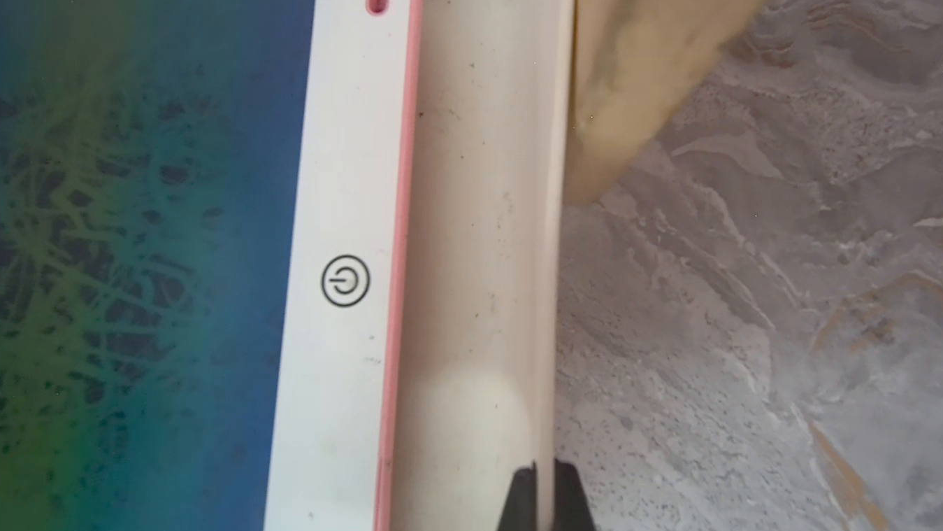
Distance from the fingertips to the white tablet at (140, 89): 13.5 cm.
